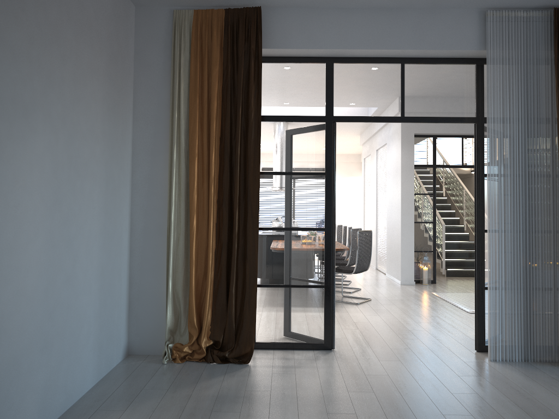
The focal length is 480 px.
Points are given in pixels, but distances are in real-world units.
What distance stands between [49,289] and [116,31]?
6.97 ft

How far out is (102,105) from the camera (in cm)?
357

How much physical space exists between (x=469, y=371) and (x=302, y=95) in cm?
275

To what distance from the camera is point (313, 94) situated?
14.8 feet

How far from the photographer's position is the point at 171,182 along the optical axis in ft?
13.8

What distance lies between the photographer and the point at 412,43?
14.1 ft

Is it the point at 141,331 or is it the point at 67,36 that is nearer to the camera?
the point at 67,36

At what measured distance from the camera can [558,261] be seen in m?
4.15

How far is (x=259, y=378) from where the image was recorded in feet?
11.9

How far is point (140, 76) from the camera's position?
4299 mm

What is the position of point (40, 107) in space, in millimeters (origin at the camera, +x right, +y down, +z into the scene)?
(-1316, -493, 2662)

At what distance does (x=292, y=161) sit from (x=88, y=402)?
253 centimetres

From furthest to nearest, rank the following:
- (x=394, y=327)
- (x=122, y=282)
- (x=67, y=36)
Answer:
(x=394, y=327)
(x=122, y=282)
(x=67, y=36)

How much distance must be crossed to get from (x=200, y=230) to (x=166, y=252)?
1.14ft

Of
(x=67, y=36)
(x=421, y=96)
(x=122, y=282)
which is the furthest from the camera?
(x=421, y=96)

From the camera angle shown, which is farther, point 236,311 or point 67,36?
point 236,311

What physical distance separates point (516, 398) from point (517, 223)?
59.3 inches

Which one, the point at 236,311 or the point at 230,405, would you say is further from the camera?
the point at 236,311

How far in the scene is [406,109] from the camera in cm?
449

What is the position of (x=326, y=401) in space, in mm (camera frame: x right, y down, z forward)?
(310, 1357, 3209)

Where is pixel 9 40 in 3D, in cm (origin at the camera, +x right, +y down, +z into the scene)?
(-132, -76, 236)

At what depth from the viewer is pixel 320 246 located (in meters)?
4.45

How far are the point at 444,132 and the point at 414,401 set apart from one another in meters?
6.35
